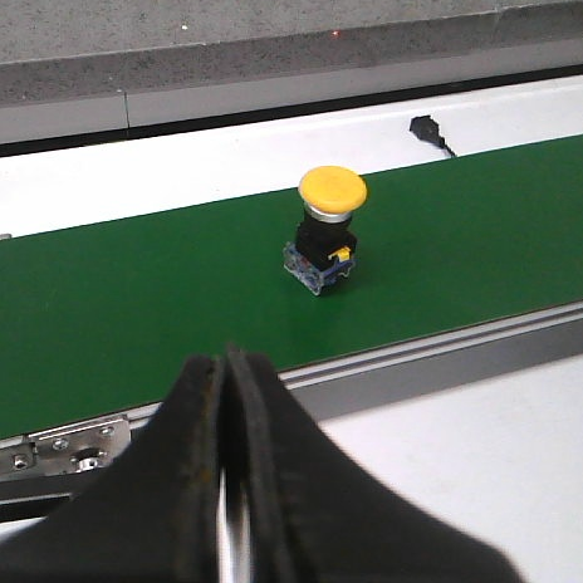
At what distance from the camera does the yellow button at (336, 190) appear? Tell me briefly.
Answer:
About 0.337m from the camera.
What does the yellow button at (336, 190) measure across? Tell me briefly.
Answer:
roughly 0.036m
